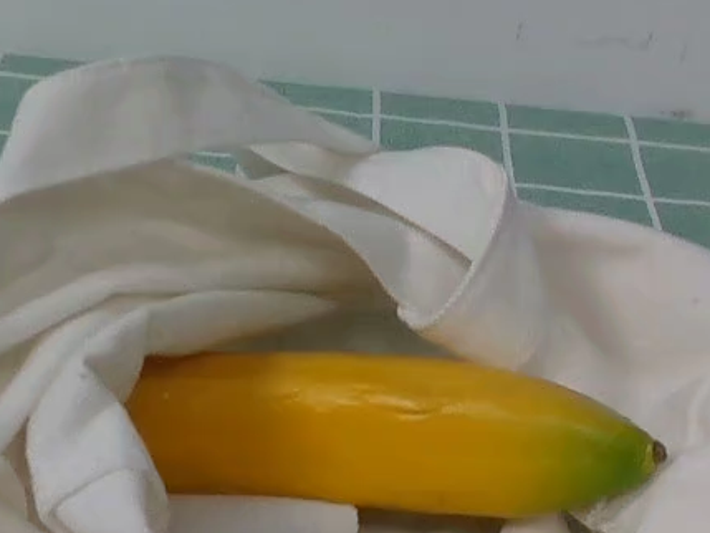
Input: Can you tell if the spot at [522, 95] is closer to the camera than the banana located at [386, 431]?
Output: no
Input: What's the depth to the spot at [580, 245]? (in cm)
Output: 36.4 centimetres
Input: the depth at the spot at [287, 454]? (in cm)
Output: 32.6 centimetres
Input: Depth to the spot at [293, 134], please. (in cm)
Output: 35.0 centimetres
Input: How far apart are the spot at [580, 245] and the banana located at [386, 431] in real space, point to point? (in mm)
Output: 74 millimetres
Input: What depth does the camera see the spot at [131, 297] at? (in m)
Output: 0.329 metres
